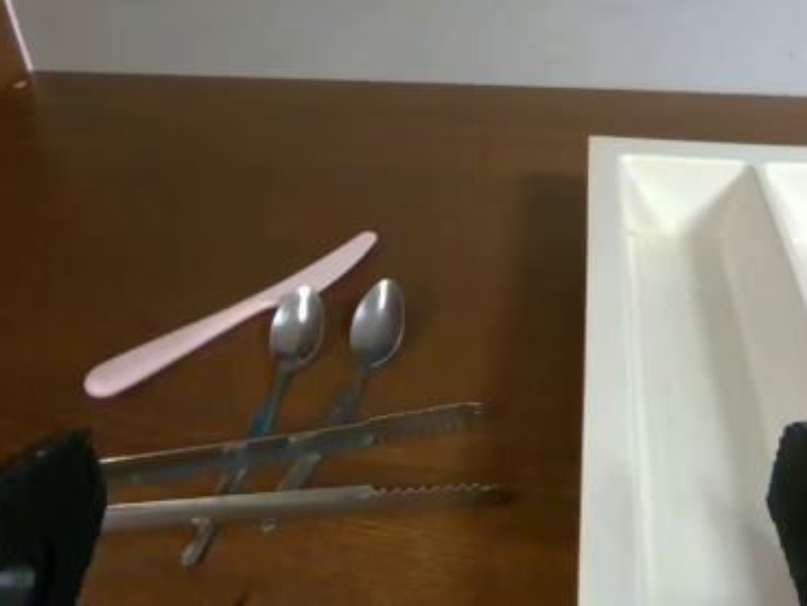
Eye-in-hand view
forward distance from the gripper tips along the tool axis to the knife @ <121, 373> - 8 in.
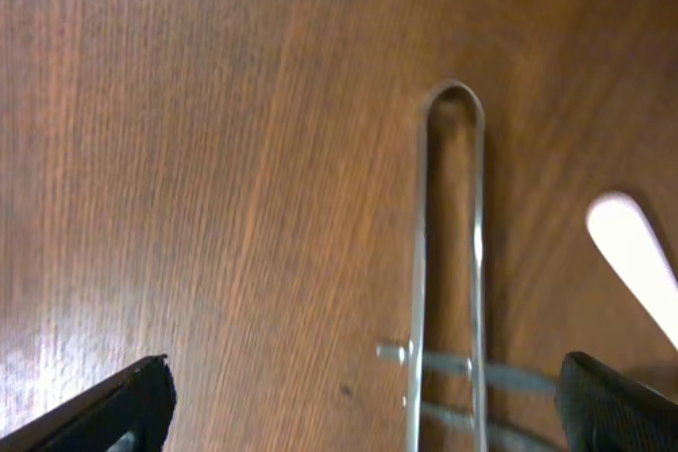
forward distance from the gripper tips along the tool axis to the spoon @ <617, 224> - 4 in.
